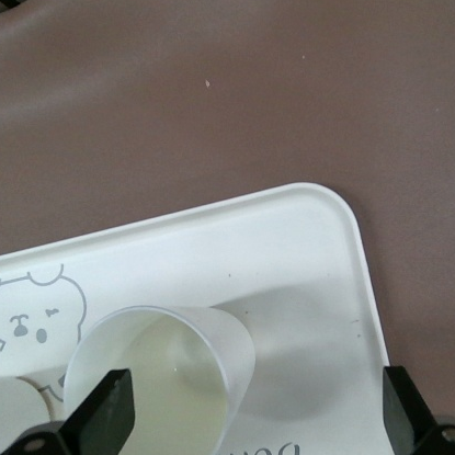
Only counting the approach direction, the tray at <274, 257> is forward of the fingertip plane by 10 cm.
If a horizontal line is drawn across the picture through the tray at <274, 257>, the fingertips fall below it.
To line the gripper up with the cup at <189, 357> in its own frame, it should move 5 cm to the left and 4 cm down.
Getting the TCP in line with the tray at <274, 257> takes 1 cm to the right and 3 cm up.
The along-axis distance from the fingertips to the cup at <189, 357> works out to 9 cm.
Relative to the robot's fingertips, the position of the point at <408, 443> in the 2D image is lower.
